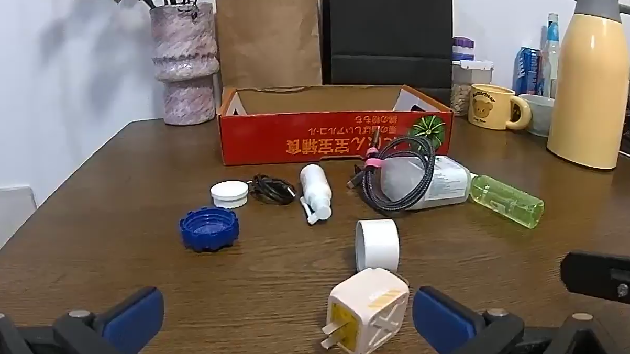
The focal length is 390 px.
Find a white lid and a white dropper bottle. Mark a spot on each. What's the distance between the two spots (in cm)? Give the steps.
White lid: at (230, 194), depth: about 41.8 cm
White dropper bottle: at (316, 191), depth: about 39.9 cm
Difference across the image: about 9.1 cm
Depth difference = 41.8 - 39.9 = 1.9 cm
Total distance = sqrt(difference across the image^2 + depth difference^2) = sqrt(9.1^2 + 1.9^2) = 9.3 cm
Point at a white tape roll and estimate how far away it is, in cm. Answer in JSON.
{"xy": [376, 245], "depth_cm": 28.0}
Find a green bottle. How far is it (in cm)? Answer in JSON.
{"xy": [506, 201], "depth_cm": 36.9}
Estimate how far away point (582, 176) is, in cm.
48.3
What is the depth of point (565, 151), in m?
0.535
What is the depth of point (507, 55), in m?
0.838
